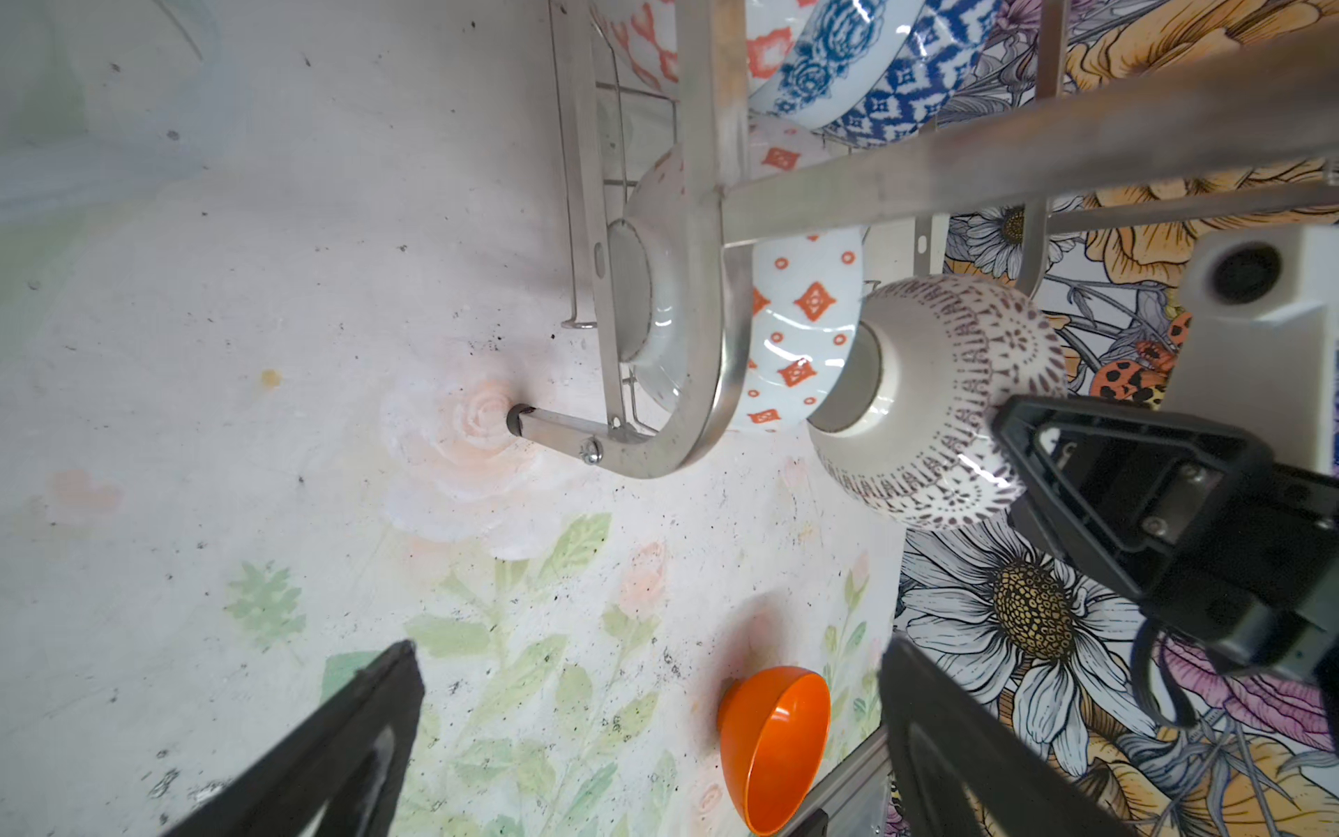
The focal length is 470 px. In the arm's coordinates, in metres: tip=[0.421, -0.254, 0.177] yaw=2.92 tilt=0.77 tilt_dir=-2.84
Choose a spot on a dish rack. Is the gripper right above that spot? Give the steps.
Dish rack: at (1174, 109)
Going straight down, the gripper lands at: (419, 489)
Gap right in the image: about 0.029 m
Gap up in the image: about 0.086 m
Image right, in the arm's axes = (cos(yaw), sin(yaw)) = (cos(2.92), sin(2.92)) = (-0.976, 0.220)
Image up, in the arm's axes = (-sin(yaw), cos(yaw)) = (-0.220, -0.976)
Move = gap right * image right + gap up * image up = 0.029 * (-0.976, 0.220) + 0.086 * (-0.220, -0.976) = (-0.047, -0.078) m
Goal = tip + move = (0.421, -0.254) + (-0.047, -0.078) = (0.374, -0.332) m
Length of the move = sqrt((-0.047)^2 + (-0.078)^2) = 0.091 m
Lined up (within 0.02 m)? 0.091 >= 0.02, so no
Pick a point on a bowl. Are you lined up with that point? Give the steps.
Bowl: at (955, 341)
Going straight down, the gripper lands at: (419, 489)
Gap right in the image: about 0.152 m
Gap up in the image: about 0.063 m
Image right, in the arm's axes = (cos(yaw), sin(yaw)) = (cos(2.92), sin(2.92)) = (-0.976, 0.220)
Image up, in the arm's axes = (-sin(yaw), cos(yaw)) = (-0.220, -0.976)
Move = gap right * image right + gap up * image up = 0.152 * (-0.976, 0.220) + 0.063 * (-0.220, -0.976) = (-0.162, -0.028) m
Goal = tip + move = (0.421, -0.254) + (-0.162, -0.028) = (0.259, -0.282) m
Length of the move = sqrt((-0.162)^2 + (-0.028)^2) = 0.164 m
Lined up (within 0.02 m)? 0.164 >= 0.02, so no
